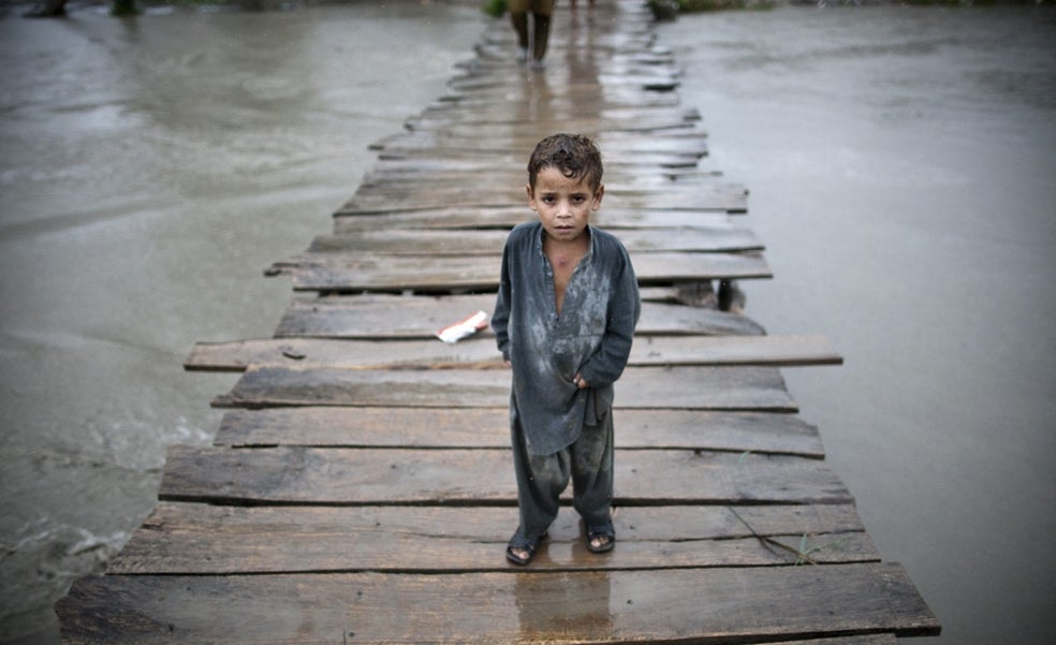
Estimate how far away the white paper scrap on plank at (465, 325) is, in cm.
296.1
